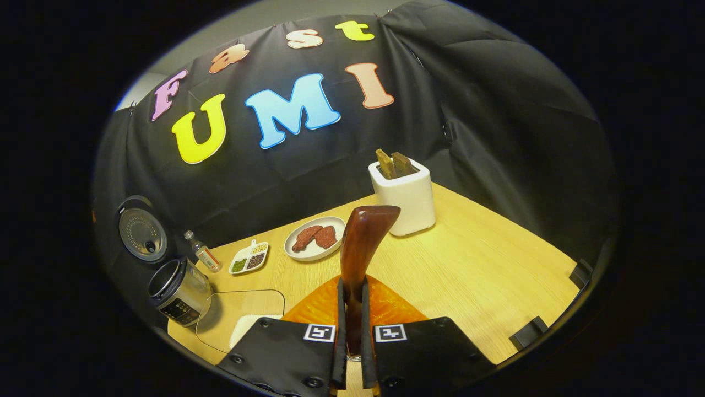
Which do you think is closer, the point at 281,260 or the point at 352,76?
the point at 281,260

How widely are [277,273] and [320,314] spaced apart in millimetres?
414

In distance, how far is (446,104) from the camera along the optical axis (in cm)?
66.3

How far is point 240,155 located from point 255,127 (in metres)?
0.158

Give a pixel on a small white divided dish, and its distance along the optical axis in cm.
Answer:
[248, 257], 50.4 cm

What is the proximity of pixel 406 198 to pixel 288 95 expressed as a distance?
68.8 cm

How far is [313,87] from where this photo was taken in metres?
0.600

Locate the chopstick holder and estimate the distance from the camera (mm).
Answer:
(405, 196), 363 mm

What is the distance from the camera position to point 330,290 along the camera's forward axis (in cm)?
11.0

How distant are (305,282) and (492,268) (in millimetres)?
404

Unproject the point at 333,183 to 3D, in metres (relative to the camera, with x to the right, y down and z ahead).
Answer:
(-0.096, -0.092, 0.783)

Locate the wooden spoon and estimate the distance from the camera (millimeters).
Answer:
[361, 242], 104 millimeters

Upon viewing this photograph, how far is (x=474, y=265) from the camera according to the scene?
0.260m

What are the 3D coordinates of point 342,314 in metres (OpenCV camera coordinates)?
(-0.007, 0.073, 0.082)

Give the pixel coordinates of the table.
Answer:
(485, 276)

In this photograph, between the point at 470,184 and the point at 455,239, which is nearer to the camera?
the point at 455,239

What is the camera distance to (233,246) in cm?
63.4

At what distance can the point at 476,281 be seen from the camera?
225 millimetres

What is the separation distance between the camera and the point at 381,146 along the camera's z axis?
0.769m

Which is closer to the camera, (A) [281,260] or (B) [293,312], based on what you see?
(B) [293,312]

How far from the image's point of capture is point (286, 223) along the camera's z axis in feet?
2.602

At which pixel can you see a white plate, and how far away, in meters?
(314, 242), 0.512 meters
